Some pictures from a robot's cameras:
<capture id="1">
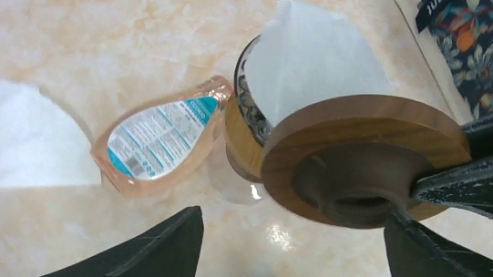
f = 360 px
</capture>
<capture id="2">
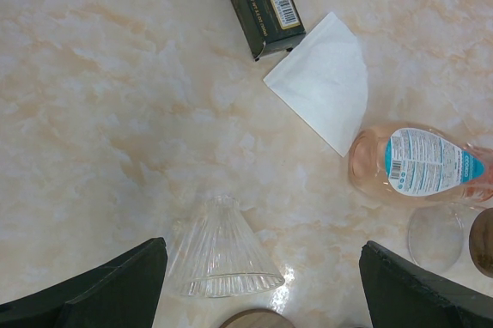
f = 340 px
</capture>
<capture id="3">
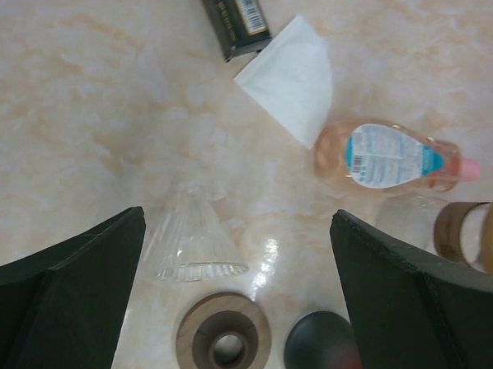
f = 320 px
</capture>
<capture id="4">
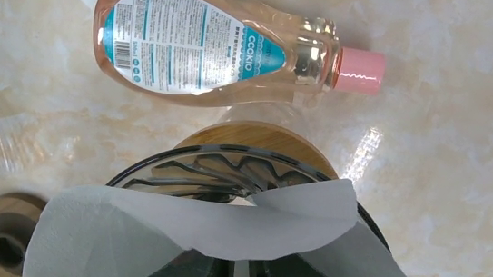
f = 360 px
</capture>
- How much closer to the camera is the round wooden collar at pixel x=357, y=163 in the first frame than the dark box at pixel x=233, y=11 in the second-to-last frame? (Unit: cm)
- 16.4 cm
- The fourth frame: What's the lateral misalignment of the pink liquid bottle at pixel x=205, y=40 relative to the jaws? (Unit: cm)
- 2.6 cm to the left
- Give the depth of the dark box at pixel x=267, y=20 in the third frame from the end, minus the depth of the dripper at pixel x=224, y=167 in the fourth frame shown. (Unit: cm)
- 19.8 cm
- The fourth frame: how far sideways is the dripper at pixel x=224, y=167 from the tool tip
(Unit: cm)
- 0.4 cm to the left
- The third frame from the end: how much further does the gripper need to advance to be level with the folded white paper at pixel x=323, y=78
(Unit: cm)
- 25.3 cm
